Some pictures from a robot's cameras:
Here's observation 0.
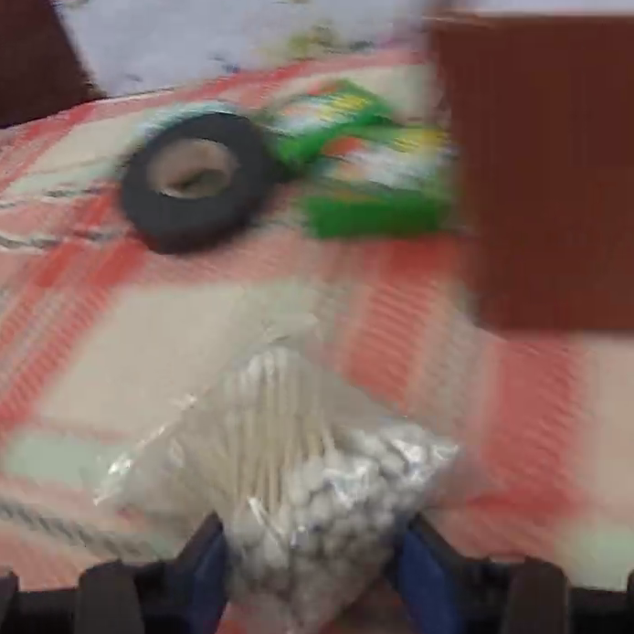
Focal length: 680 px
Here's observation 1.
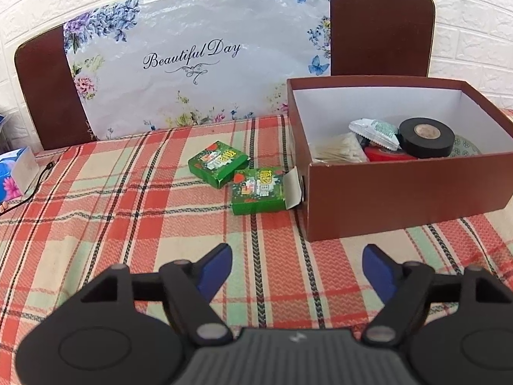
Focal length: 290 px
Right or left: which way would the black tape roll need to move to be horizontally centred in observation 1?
Left

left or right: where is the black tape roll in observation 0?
Left

